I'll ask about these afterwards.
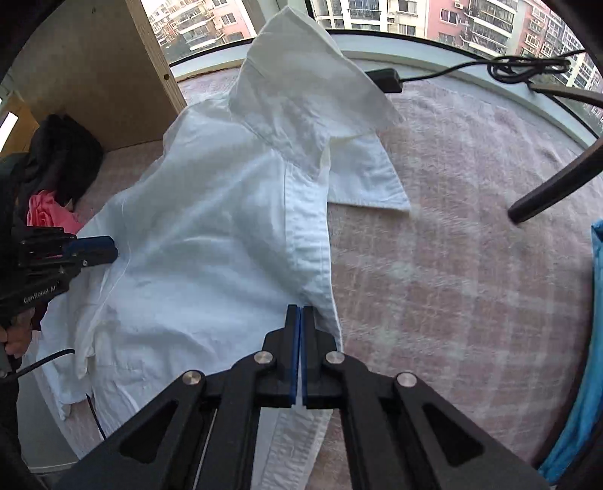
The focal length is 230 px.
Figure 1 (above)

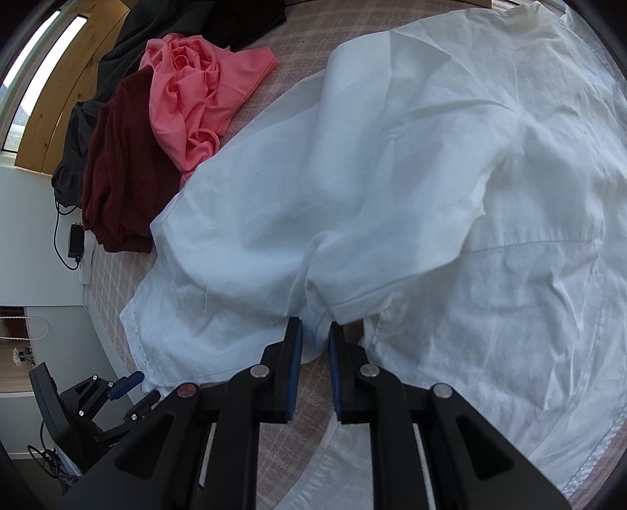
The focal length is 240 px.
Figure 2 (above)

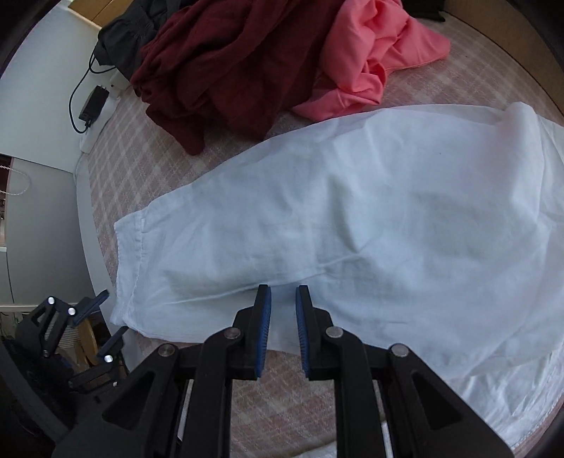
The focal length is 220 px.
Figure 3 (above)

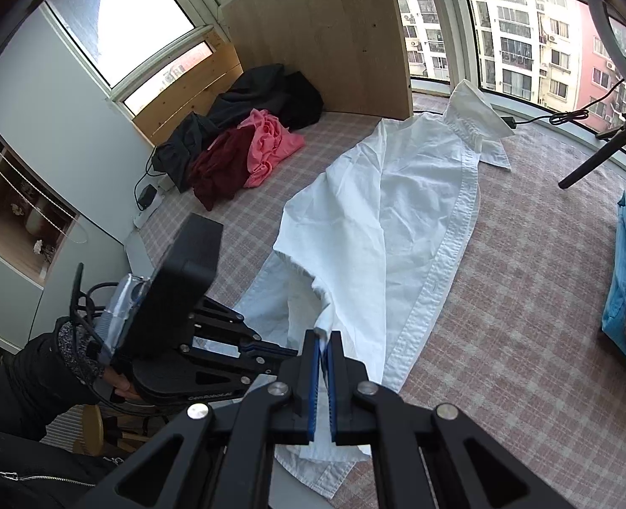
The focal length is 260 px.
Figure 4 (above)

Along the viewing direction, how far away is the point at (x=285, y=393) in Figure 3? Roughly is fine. It's 11 cm away.
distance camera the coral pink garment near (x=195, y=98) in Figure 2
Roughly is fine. 13 cm from the camera.
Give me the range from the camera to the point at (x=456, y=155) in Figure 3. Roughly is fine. Roughly 9 cm from the viewpoint.
